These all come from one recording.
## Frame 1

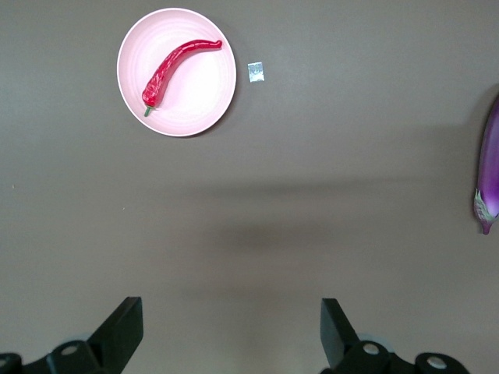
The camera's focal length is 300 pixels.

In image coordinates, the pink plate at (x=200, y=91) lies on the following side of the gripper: left.
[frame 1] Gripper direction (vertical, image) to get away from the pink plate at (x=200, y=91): down.
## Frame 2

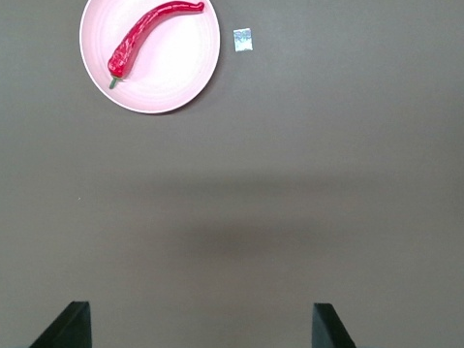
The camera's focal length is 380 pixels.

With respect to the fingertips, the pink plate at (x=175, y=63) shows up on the left side of the frame.
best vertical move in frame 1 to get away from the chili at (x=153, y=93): down
